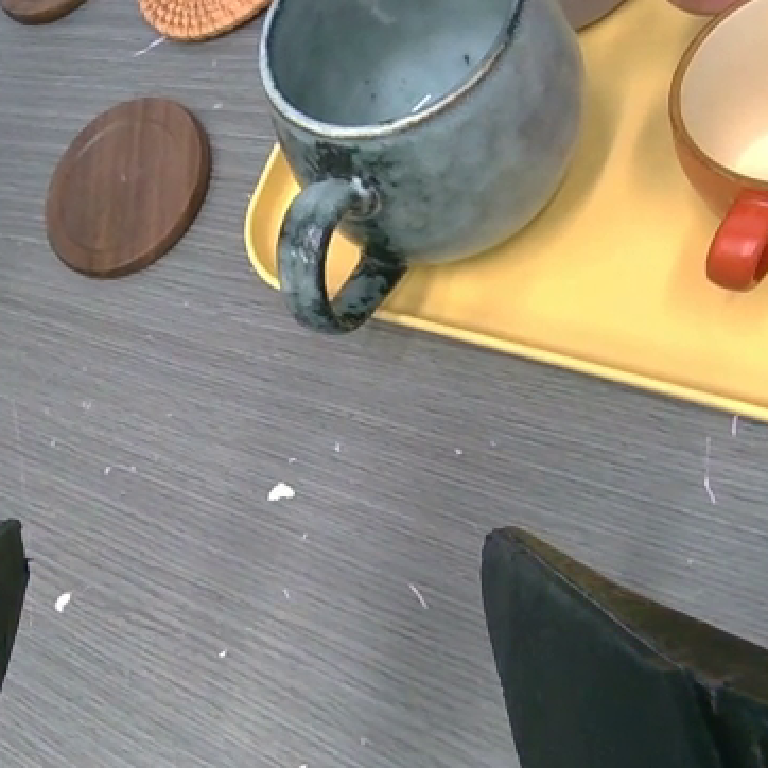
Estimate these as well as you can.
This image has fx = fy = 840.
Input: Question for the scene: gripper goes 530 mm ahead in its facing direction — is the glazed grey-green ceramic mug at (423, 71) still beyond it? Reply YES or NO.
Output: NO
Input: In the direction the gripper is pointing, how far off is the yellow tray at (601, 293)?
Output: about 13 cm
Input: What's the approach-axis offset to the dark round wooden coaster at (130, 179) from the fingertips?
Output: about 26 cm
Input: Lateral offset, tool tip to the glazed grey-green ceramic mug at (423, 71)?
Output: right by 6 cm
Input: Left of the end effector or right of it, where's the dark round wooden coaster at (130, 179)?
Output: left
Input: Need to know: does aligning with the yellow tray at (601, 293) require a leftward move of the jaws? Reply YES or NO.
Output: NO
